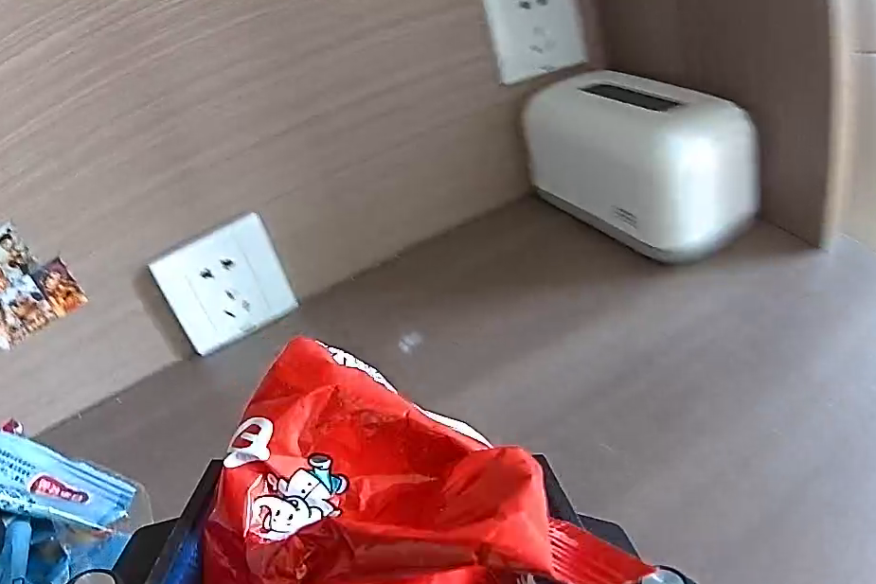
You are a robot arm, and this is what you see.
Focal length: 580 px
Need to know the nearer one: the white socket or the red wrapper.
Of the white socket and the red wrapper, the shallower in depth is the red wrapper.

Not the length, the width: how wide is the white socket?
The estimated width of the white socket is 3.5 inches.

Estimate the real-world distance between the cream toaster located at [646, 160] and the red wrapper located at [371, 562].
The distance of the cream toaster from the red wrapper is about 12.6 inches.

